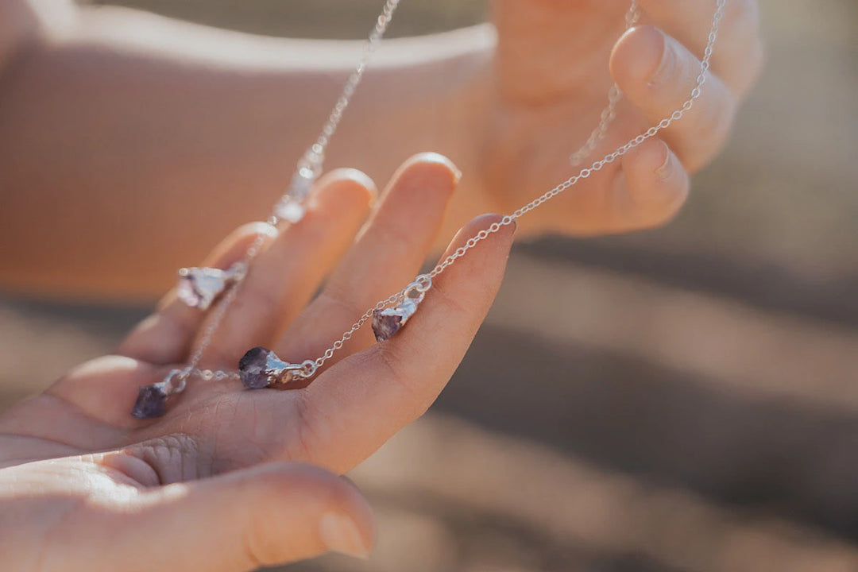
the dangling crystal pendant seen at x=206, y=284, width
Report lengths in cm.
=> 0.8
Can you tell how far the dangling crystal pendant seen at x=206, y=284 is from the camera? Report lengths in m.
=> 0.279
